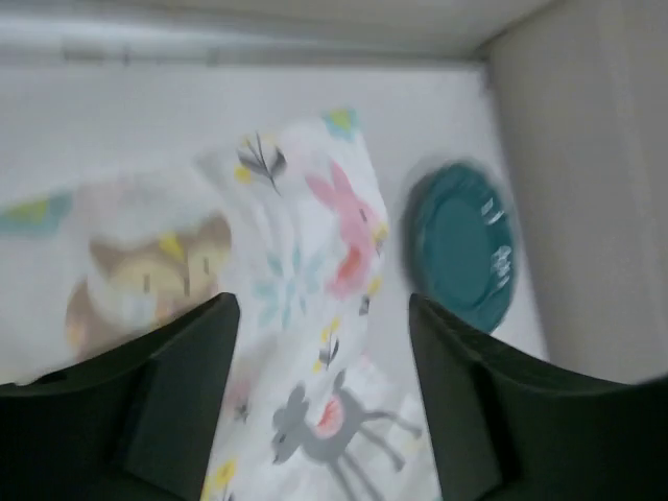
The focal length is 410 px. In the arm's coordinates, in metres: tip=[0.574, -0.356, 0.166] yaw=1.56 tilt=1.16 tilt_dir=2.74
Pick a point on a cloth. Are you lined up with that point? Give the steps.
Cloth: pixel (272, 219)
Spot straight below the gripper: (180, 304)
Offset right in the image ≈ 0.066 m
Offset up in the image ≈ 0.064 m
Image right, in the arm's axes = (cos(yaw), sin(yaw)) = (cos(1.56), sin(1.56)) = (0.011, 1.000)
Image up, in the arm's axes = (-sin(yaw), cos(yaw)) = (-1.000, 0.011)
Move = offset right · image right + offset up · image up = 0.066 · (0.011, 1.000) + 0.064 · (-1.000, 0.011) = (-0.063, 0.067) m
New position = tip + move = (0.574, -0.356) + (-0.063, 0.067) = (0.511, -0.289) m
Length of the move = √((-0.063)² + 0.067²) = 0.092 m
Lined up (within 0.02 m)? 0.092 ≥ 0.02, so no
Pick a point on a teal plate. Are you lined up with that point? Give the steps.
Teal plate: pixel (462, 253)
Spot straight below the gripper: (180, 304)
Offset right in the image ≈ 0.312 m
Offset up in the image ≈ 0.057 m
Image right, in the arm's axes = (cos(yaw), sin(yaw)) = (cos(1.56), sin(1.56)) = (0.011, 1.000)
Image up, in the arm's axes = (-sin(yaw), cos(yaw)) = (-1.000, 0.011)
Move = offset right · image right + offset up · image up = 0.312 · (0.011, 1.000) + 0.057 · (-1.000, 0.011) = (-0.054, 0.313) m
New position = tip + move = (0.574, -0.356) + (-0.054, 0.313) = (0.520, -0.043) m
Length of the move = √((-0.054)² + 0.313²) = 0.318 m
Lined up (within 0.02 m)? 0.318 ≥ 0.02, so no
